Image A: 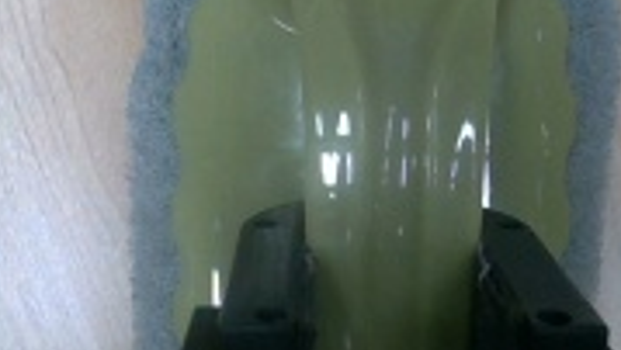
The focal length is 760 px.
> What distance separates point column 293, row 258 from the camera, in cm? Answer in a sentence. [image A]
By my estimate, point column 293, row 258 is 8.7 cm from the camera.
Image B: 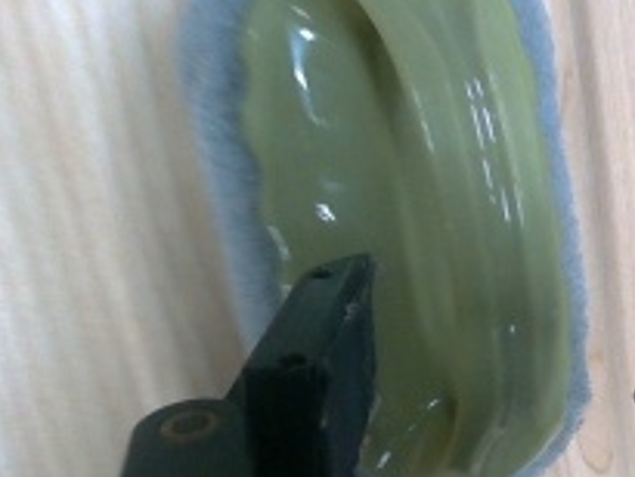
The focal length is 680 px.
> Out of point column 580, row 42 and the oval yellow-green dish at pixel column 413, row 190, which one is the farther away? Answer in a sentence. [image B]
Of point column 580, row 42 and the oval yellow-green dish at pixel column 413, row 190, the one farther from the camera is point column 580, row 42.
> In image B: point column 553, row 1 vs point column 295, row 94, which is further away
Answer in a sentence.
For point column 553, row 1 versus point column 295, row 94, the deeper object is point column 553, row 1.
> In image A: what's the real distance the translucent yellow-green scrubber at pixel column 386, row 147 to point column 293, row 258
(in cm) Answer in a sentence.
In the real scene, the translucent yellow-green scrubber at pixel column 386, row 147 and point column 293, row 258 are separated by 1.7 cm, point to point.
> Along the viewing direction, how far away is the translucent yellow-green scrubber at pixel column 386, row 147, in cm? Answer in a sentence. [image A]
The camera sees the translucent yellow-green scrubber at pixel column 386, row 147 at a depth of 8.8 cm.
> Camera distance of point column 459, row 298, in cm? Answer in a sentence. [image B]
The distance from the camera to point column 459, row 298 comes out to 13.2 cm.
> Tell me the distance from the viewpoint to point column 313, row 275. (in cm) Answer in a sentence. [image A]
The camera is separated from point column 313, row 275 by 8.9 cm.
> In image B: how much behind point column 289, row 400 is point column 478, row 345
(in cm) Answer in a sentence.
Taking point column 289, row 400 as the reference, point column 478, row 345 is farther away by 6.0 cm.
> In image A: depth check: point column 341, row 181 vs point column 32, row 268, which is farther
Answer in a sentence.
Comparing point column 32, row 268 and point column 341, row 181, the more distant object is point column 32, row 268.
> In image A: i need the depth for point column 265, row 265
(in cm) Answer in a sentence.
The photo places point column 265, row 265 at a depth of 8.5 cm.
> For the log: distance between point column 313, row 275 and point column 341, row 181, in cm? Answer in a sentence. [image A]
The actual distance between point column 313, row 275 and point column 341, row 181 is close to 1.1 cm.
